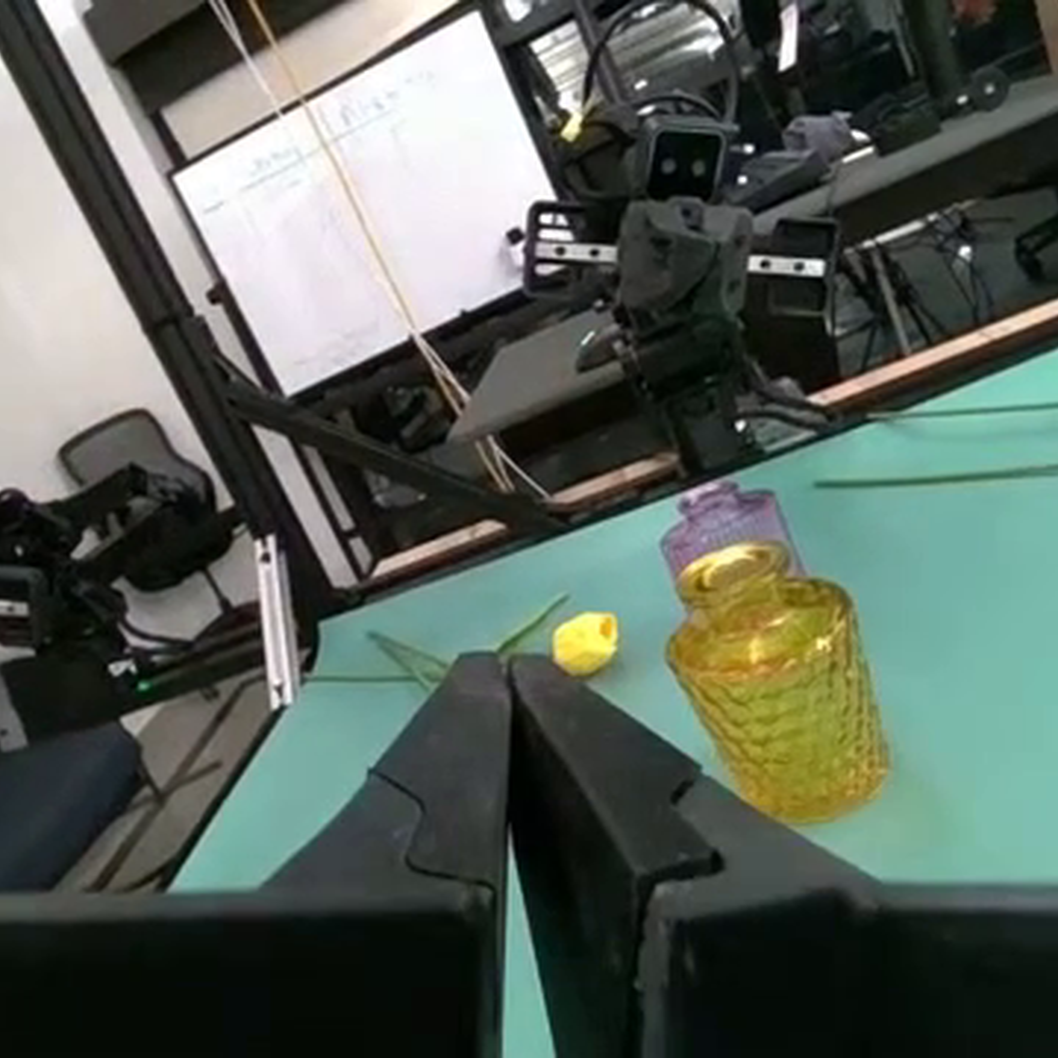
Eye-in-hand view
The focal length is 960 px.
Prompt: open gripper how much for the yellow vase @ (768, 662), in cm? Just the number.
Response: 6.7

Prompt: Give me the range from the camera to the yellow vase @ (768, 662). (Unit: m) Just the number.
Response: 0.356

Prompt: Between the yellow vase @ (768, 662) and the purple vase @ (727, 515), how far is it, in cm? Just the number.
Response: 16.0

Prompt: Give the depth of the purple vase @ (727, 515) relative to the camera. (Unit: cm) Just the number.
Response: 50.3

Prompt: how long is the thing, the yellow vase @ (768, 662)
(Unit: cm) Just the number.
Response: 11.0

